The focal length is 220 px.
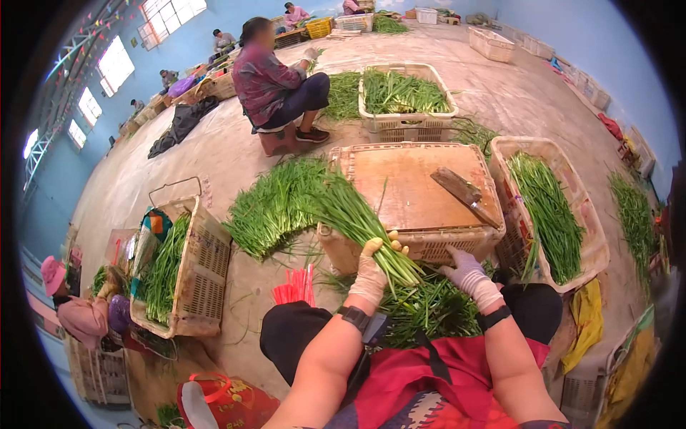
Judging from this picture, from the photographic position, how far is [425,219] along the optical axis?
23.69 inches

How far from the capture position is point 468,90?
5.712 feet

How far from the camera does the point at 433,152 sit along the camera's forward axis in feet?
2.35

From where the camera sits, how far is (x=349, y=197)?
1.950 feet

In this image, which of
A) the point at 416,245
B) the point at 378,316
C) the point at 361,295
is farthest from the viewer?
the point at 416,245

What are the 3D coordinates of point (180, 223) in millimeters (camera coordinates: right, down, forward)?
(-893, 35, 876)

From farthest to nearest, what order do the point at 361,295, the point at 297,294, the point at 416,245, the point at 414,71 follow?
the point at 414,71 > the point at 297,294 > the point at 416,245 > the point at 361,295

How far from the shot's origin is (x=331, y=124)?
1.46 m

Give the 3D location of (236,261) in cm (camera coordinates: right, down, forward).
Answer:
(-64.0, 24.5, 106.3)

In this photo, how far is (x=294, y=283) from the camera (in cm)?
93.5

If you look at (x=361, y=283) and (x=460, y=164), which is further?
(x=460, y=164)

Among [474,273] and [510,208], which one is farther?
[510,208]

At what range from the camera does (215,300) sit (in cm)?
86.6

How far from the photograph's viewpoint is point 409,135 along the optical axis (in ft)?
3.33

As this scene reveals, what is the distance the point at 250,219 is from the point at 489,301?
43.39 inches

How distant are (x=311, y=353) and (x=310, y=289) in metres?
0.59

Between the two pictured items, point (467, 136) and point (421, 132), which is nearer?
point (421, 132)

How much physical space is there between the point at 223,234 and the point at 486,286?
1180mm

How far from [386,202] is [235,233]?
0.90 m

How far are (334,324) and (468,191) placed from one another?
537 mm

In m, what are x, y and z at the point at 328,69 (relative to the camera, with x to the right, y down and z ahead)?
(-0.269, -1.614, 2.017)

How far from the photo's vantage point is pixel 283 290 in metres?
0.91

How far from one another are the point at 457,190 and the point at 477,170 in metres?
0.14
